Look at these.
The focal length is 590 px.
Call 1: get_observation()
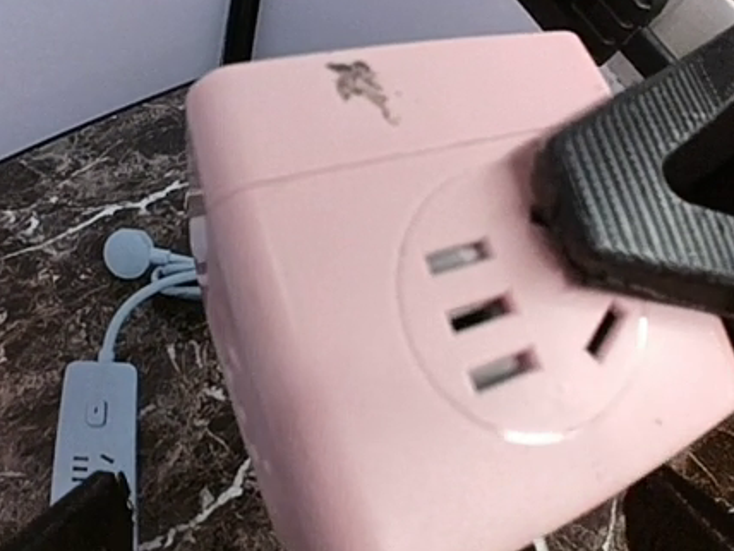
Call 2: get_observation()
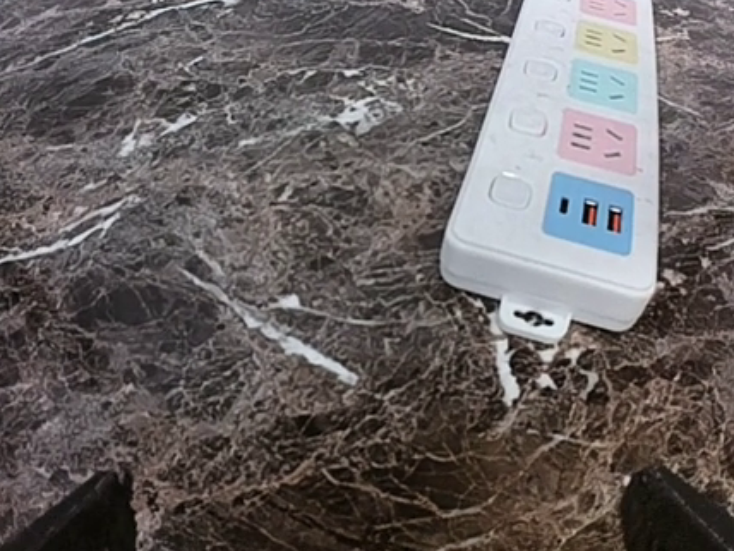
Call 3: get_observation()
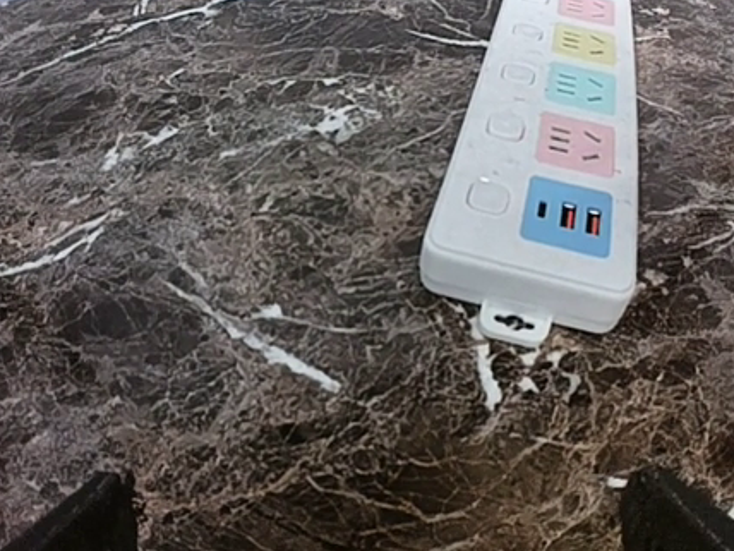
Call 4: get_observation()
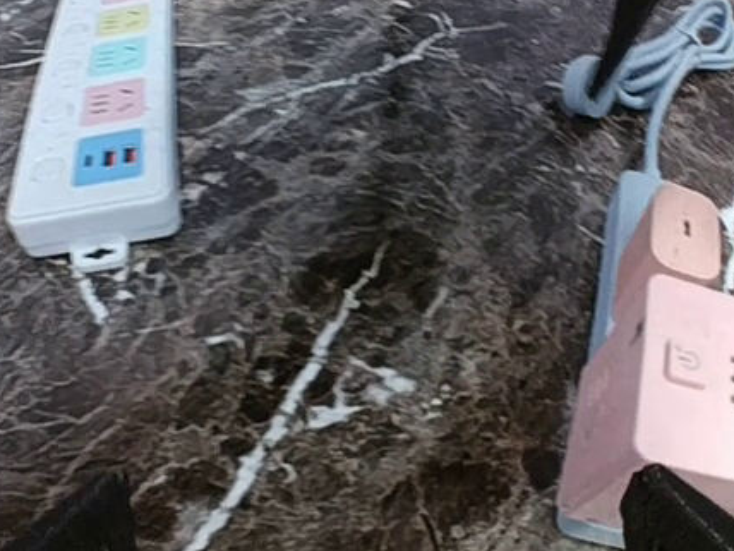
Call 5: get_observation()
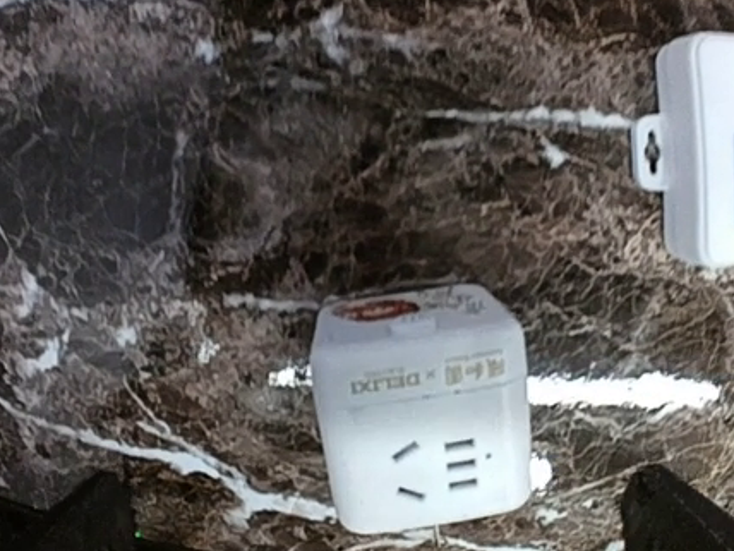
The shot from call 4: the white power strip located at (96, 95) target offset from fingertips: Left: 15cm, up: 2cm and forward: 22cm
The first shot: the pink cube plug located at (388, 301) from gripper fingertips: 6cm
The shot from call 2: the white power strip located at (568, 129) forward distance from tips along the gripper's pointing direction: 17cm
